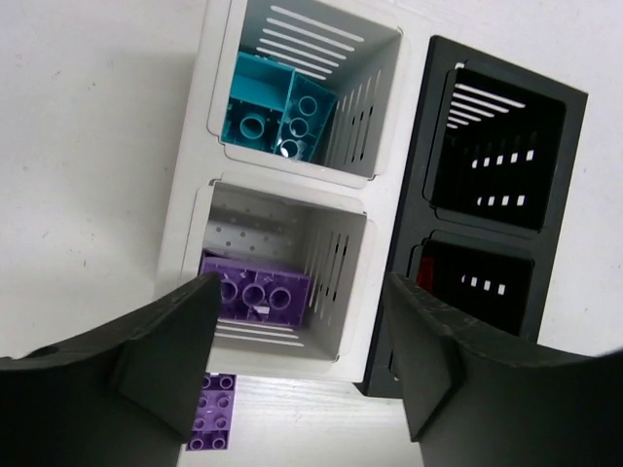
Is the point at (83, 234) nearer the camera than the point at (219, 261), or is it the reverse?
the point at (219, 261)
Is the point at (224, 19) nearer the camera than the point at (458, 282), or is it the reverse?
the point at (224, 19)
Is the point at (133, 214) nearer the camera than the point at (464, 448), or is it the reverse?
the point at (464, 448)
